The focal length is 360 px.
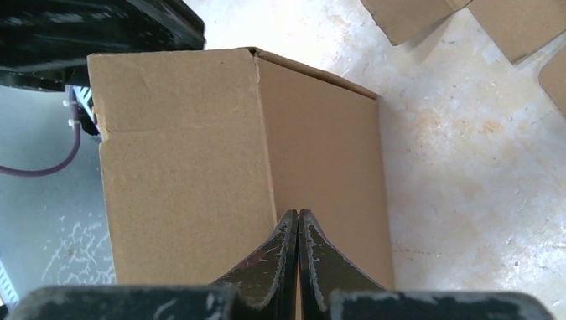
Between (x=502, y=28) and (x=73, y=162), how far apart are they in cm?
53.1

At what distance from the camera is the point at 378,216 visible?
282 millimetres

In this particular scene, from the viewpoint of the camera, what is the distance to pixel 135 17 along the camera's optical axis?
0.472 feet

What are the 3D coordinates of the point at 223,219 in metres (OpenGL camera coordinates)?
(-0.023, -0.023, -0.141)

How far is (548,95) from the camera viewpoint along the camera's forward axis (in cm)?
24.0

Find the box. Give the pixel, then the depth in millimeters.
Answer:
(188, 173), 140 millimeters

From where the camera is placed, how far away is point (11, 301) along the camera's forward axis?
628 mm

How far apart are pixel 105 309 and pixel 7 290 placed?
774 mm

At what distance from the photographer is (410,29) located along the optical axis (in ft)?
0.873

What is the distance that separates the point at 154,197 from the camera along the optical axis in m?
0.137

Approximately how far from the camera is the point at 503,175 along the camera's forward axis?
25.9cm

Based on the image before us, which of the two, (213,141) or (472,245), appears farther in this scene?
(472,245)

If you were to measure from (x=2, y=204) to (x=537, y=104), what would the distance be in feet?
2.491

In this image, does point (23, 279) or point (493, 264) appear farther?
point (23, 279)

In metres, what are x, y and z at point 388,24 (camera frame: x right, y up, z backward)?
(0.079, 0.101, -0.267)

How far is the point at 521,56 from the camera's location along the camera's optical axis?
0.243 metres

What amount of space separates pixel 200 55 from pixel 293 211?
6.9cm

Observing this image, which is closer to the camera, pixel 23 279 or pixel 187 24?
pixel 187 24
